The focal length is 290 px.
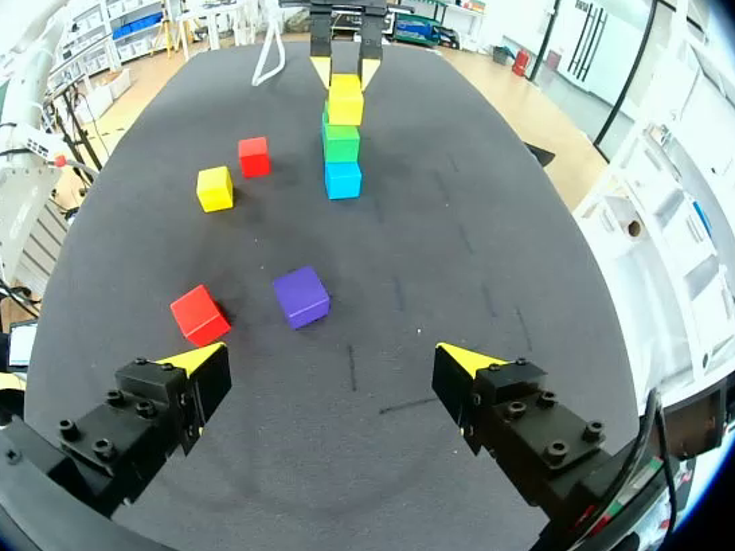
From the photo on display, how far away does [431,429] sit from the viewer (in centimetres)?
18.2

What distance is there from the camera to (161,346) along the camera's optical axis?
176 millimetres

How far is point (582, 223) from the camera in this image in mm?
1258

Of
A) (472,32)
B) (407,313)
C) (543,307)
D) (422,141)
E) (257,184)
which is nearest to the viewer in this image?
(407,313)

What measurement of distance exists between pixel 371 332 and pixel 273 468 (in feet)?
0.41

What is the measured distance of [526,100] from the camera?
251.6 centimetres

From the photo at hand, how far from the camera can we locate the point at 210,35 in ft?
5.73

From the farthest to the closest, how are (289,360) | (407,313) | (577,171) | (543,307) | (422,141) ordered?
(577,171) > (422,141) > (543,307) > (407,313) > (289,360)

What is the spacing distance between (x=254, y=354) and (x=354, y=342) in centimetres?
7.4

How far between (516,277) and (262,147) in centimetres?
29.0

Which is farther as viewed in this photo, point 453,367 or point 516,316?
point 516,316

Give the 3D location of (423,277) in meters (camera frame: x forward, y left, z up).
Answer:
(0.242, -0.049, -0.002)

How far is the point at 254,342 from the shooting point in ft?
0.64

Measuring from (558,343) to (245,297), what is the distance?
0.29m

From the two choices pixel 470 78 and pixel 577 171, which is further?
pixel 470 78

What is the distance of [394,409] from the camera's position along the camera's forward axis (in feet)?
0.61

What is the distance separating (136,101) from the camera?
164.9 centimetres

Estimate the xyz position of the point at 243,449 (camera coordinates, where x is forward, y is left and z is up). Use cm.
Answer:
(15.5, 8.0, -12.2)

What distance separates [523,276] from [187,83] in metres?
0.65

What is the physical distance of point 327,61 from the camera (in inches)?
8.57

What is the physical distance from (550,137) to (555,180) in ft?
2.61

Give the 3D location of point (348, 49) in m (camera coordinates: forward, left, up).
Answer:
(0.523, 0.032, 0.541)

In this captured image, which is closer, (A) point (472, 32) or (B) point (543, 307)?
(B) point (543, 307)
